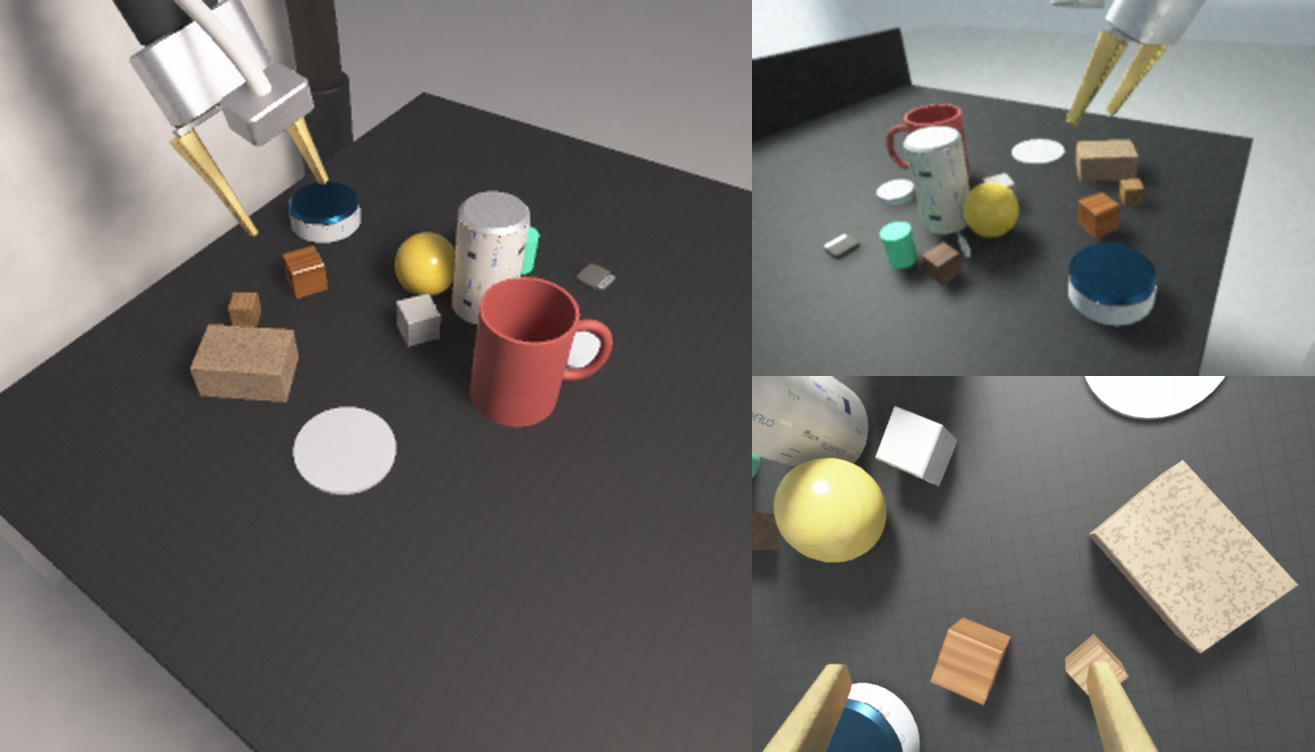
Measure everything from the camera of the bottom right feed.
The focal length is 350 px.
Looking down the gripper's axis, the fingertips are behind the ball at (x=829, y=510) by 10 centimetres.
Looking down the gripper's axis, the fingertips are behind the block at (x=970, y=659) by 8 centimetres.
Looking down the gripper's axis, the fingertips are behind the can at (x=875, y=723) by 7 centimetres.
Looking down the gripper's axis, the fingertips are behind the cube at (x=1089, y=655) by 7 centimetres.
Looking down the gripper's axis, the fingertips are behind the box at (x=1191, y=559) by 8 centimetres.
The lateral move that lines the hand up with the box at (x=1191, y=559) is 11 centimetres to the right.
